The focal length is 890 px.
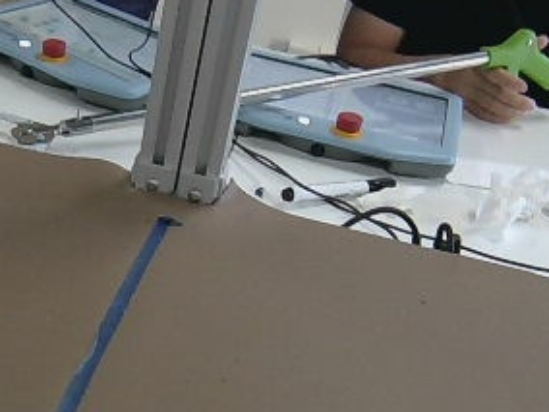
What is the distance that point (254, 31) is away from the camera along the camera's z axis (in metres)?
0.61

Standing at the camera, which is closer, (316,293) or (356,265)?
(316,293)

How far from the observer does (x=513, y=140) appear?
3.970ft

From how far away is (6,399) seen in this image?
17.43 inches

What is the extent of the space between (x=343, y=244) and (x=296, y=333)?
12.5cm

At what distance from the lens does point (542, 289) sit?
2.187 feet

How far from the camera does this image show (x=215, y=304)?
1.840 feet

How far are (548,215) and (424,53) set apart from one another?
53.3 centimetres

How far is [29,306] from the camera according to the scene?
516 mm

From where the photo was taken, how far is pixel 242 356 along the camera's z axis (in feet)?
1.70

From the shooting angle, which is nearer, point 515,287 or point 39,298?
point 39,298

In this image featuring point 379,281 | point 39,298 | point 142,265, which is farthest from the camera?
point 379,281

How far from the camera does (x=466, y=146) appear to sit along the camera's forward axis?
1159 mm

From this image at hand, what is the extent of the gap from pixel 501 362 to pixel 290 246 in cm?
16.1

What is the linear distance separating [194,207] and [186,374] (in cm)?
18.6

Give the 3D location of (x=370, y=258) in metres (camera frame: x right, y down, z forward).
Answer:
(0.067, 0.038, 0.651)

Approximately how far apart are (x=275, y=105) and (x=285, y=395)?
0.61 m

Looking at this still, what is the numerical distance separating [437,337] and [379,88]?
649 millimetres

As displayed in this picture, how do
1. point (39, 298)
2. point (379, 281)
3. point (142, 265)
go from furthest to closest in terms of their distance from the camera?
point (379, 281) > point (142, 265) > point (39, 298)

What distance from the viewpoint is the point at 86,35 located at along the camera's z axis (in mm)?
1156

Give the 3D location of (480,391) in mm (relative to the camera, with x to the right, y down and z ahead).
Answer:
(120, 110, 541)

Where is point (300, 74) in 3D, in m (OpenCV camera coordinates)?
(0.031, -0.168, 1.190)

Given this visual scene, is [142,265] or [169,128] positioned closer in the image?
[142,265]
